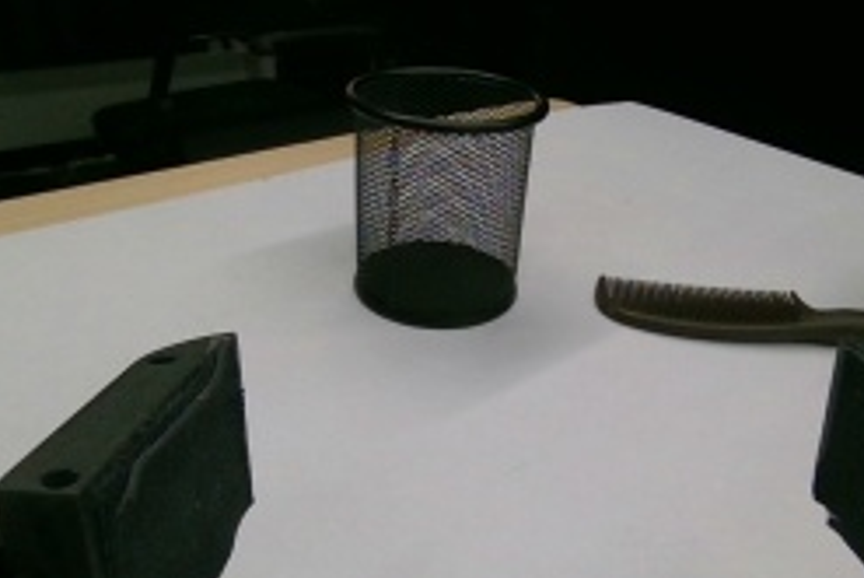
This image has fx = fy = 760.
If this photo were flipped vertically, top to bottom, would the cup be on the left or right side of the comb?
left
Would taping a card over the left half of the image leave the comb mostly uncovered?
yes
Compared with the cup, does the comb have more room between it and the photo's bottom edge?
no
